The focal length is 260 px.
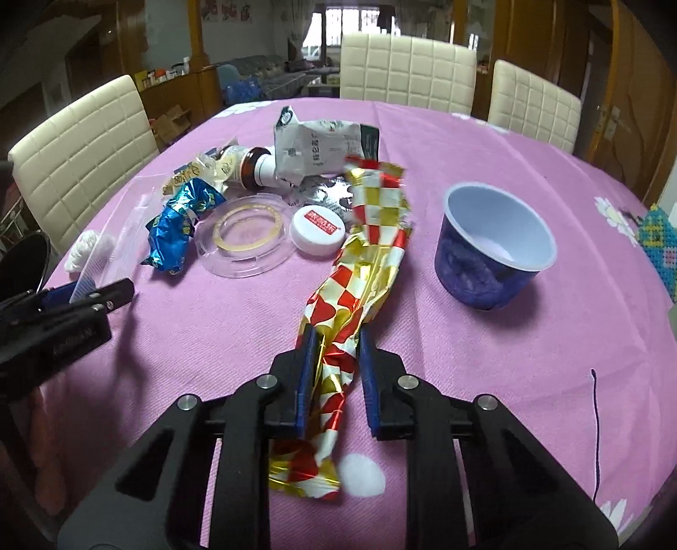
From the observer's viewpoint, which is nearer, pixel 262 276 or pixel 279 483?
pixel 279 483

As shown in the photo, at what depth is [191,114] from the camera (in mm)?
1739

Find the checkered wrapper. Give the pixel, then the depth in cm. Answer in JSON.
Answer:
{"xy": [360, 262], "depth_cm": 14.3}

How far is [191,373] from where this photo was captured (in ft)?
0.41

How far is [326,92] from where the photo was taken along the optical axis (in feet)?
8.75

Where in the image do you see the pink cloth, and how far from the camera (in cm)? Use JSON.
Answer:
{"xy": [237, 339], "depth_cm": 14.2}

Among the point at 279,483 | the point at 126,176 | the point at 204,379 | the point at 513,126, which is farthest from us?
the point at 513,126

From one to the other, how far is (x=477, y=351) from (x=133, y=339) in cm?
22.5

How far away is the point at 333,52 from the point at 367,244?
6.02m

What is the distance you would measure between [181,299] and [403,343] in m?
0.15

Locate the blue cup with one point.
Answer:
[491, 250]

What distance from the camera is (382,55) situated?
54.0 centimetres

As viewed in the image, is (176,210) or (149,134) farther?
(149,134)

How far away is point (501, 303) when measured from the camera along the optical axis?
5.75 inches

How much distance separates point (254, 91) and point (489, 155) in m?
2.58

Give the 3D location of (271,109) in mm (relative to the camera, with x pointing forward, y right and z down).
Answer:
(468, -142, -348)

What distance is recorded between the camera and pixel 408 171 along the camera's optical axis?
0.27m

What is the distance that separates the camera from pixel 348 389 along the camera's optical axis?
0.12 m

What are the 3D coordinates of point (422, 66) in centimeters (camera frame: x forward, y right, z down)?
(54.2, 24.0, -58.3)

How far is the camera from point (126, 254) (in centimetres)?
18.7
